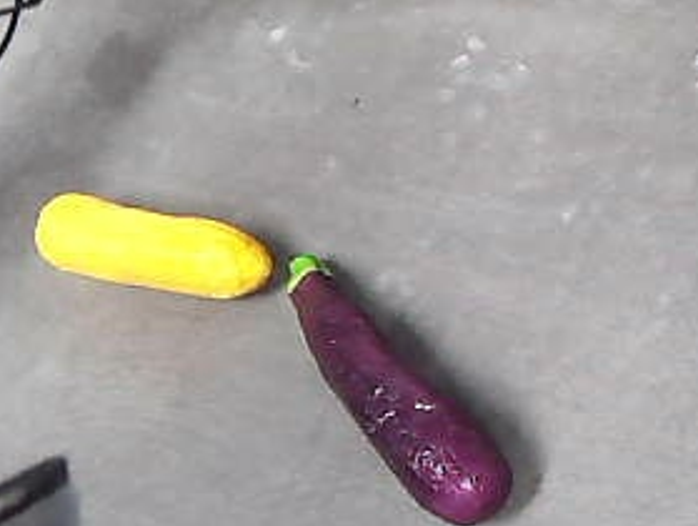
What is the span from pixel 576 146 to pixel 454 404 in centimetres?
14.7

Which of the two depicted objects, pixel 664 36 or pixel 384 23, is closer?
pixel 664 36

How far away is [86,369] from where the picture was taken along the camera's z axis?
573mm

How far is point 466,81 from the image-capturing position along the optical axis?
1.857ft

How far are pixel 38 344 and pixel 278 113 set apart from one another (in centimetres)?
17.0

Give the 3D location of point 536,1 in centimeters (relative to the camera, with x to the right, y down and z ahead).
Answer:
(9.6, -13.5, 57.3)

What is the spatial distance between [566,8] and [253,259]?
0.20 meters

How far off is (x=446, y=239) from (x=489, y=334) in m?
0.06

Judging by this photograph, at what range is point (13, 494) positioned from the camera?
4.64 inches

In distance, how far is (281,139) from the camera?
0.60m

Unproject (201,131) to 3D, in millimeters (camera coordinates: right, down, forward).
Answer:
(-79, -71, 626)

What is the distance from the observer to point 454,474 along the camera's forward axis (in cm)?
42.3

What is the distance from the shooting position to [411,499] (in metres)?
0.46

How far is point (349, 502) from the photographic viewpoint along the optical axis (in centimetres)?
47.6

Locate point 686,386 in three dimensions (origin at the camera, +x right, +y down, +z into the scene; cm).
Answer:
(13.4, 4.9, 43.7)

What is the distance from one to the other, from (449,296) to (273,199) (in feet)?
0.39

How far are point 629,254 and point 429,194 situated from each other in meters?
0.11

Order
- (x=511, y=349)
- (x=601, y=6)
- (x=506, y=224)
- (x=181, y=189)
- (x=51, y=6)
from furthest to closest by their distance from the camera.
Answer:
(x=51, y=6)
(x=181, y=189)
(x=601, y=6)
(x=506, y=224)
(x=511, y=349)

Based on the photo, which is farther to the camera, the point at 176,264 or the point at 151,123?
the point at 151,123

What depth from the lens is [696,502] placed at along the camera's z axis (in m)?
0.41

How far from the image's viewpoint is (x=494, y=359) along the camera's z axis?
18.89 inches

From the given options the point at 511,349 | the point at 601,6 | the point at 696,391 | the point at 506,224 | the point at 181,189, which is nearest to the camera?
the point at 696,391
